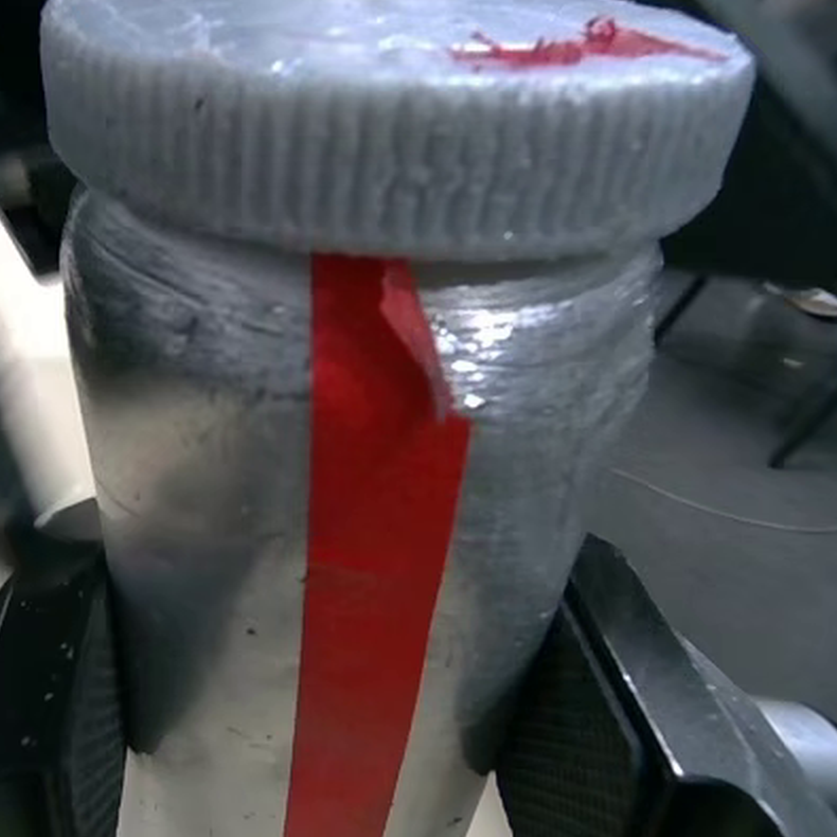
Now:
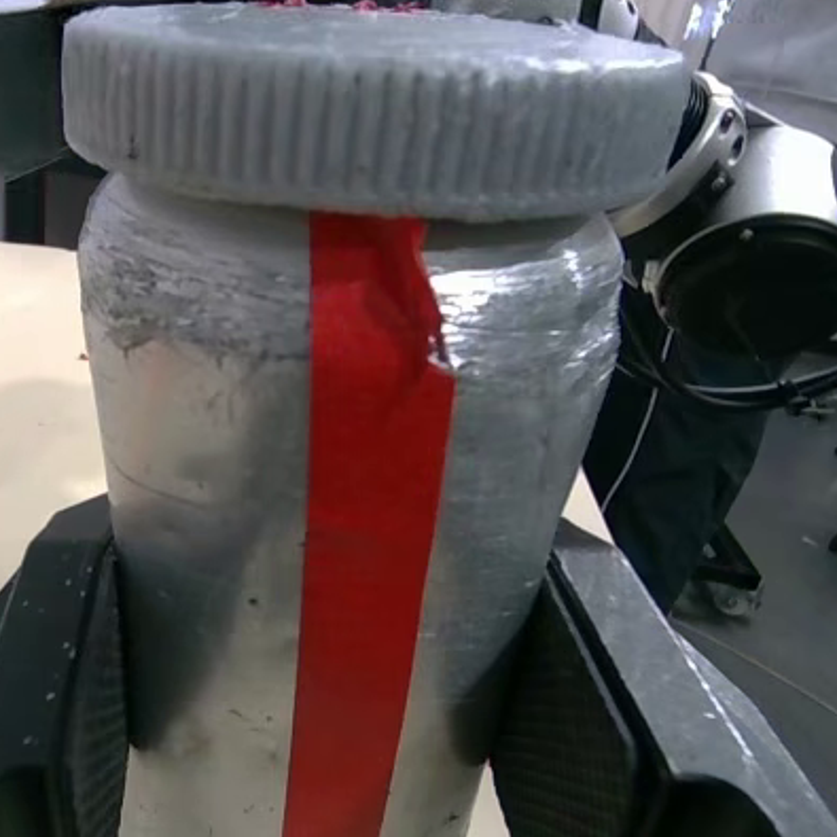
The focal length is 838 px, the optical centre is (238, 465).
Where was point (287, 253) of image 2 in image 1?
moved
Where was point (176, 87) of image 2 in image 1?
moved
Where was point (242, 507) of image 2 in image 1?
moved
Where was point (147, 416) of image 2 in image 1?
moved
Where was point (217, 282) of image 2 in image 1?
moved
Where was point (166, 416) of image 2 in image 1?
moved
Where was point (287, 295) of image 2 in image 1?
moved
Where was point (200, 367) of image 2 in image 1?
moved
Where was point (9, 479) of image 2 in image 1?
out of view
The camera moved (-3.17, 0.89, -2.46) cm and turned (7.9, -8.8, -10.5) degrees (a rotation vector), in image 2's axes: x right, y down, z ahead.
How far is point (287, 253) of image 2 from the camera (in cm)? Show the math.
Same point in image 1: it moved, so can't triangulate
Estimated depth ≈ 5.8 cm
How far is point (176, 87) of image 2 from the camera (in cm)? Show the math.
Same point in image 1: it moved, so can't triangulate
Estimated depth ≈ 5.6 cm
